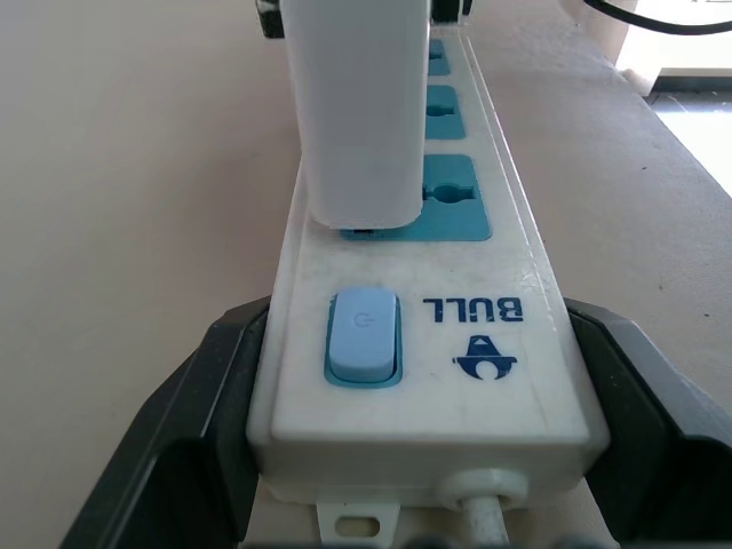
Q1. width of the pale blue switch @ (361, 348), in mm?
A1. 11 mm.

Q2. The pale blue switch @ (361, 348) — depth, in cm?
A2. 7.5 cm.

